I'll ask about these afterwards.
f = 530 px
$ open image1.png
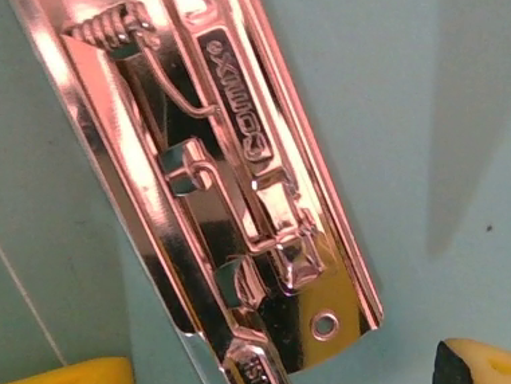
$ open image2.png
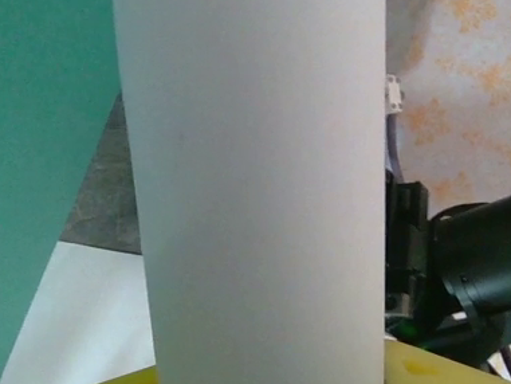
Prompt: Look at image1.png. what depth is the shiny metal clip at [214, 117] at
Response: 8.7 centimeters

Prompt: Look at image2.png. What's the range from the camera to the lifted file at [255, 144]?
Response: 4.9 centimeters

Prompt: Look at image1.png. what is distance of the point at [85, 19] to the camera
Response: 8.1 centimeters

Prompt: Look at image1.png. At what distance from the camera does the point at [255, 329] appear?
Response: 9.5 centimeters

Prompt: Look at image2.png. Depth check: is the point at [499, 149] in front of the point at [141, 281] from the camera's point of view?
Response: no

